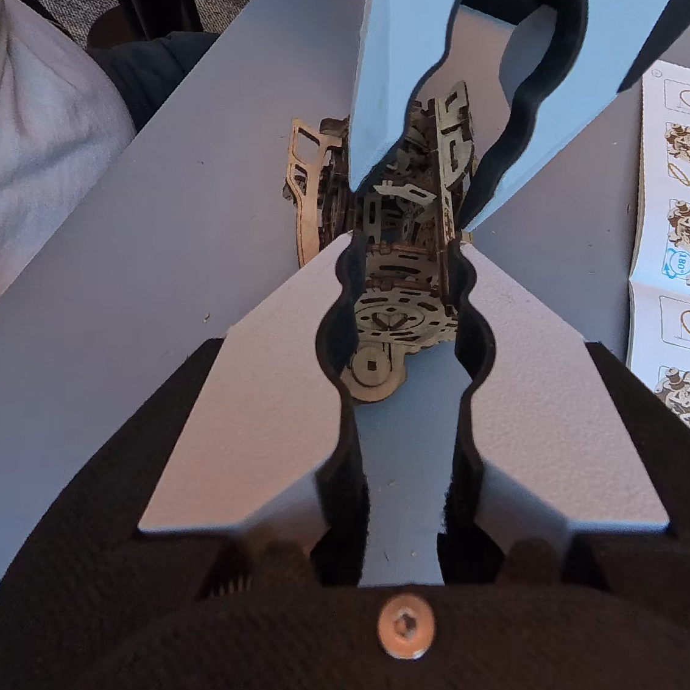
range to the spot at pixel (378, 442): 0.209 metres.
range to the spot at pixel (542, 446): 0.072 metres.
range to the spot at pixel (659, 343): 0.204 metres.
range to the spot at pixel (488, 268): 0.111 metres.
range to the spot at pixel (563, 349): 0.088 metres.
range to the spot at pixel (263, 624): 0.056 metres.
